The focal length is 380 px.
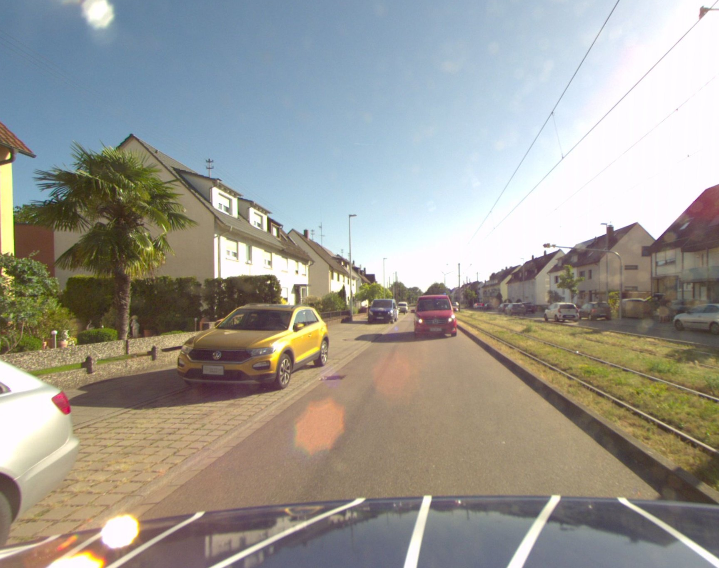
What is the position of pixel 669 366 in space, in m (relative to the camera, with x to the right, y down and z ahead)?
(7.10, 1.88, 7.46)

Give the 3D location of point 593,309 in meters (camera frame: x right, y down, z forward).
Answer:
(18.16, 1.94, 26.54)

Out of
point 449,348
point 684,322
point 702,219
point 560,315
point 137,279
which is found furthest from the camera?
point 702,219

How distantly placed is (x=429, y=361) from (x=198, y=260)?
17.4 metres

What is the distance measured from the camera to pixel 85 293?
59.1ft

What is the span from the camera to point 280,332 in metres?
8.40

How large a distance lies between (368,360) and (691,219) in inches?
1423

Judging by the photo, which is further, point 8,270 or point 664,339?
point 664,339

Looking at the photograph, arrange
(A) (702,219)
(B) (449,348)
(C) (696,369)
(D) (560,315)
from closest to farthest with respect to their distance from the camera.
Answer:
(C) (696,369) → (B) (449,348) → (D) (560,315) → (A) (702,219)

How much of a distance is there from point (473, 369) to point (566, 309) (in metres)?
19.8

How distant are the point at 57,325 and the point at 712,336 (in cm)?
2435

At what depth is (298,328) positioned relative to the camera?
8.63m

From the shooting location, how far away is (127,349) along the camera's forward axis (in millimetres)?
8663

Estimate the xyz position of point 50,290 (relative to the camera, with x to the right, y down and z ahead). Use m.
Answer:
(-5.80, 0.17, 8.57)

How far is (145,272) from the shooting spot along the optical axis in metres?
10.9

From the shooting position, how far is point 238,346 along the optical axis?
278 inches

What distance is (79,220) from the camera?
1153 cm

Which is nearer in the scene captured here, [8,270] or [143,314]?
[8,270]

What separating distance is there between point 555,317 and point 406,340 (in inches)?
601

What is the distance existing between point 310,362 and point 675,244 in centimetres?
3633

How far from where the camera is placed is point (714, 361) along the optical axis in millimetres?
7979

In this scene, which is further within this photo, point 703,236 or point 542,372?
point 703,236

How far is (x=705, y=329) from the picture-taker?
15.2 meters
